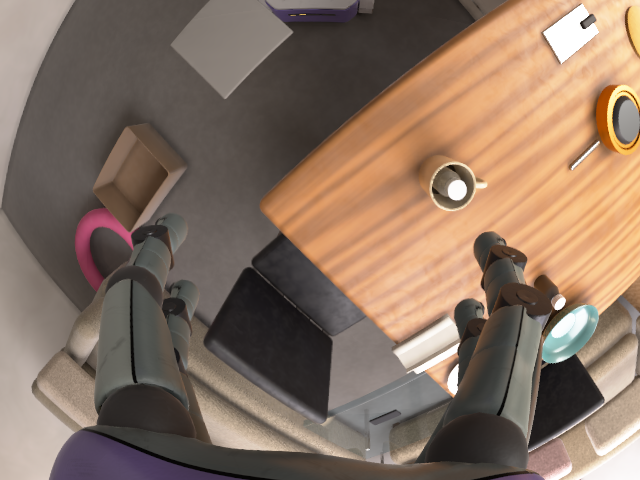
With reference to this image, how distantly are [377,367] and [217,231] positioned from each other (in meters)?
1.307

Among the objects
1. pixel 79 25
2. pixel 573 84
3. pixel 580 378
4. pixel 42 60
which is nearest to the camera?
pixel 573 84

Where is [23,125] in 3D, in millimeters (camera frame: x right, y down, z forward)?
(-2161, -835, 1266)

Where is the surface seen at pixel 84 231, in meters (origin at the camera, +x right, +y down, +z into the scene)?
(-1.430, -0.052, 1.407)

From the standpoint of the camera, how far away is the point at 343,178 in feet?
1.803

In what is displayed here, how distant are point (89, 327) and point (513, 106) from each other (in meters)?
1.750

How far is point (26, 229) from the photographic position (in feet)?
5.362

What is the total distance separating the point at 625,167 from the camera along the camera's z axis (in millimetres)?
453

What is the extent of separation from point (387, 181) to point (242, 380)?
5.232ft

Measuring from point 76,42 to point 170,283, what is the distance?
1.645 metres

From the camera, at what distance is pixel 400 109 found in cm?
48.6

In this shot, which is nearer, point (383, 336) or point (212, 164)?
point (212, 164)

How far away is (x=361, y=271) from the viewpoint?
24.76 inches

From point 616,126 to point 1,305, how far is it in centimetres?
329.6

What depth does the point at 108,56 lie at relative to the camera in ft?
3.619

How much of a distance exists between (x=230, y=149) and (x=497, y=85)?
1.150 meters

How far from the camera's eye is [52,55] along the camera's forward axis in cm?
107.0

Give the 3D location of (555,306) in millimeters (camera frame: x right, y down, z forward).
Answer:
(538, 152, 517)

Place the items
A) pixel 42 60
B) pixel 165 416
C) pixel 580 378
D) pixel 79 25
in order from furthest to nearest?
1. pixel 42 60
2. pixel 79 25
3. pixel 580 378
4. pixel 165 416

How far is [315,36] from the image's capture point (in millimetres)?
1061

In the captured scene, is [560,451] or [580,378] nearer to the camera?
[580,378]

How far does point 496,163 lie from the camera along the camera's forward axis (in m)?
0.506

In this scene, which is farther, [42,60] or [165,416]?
[42,60]
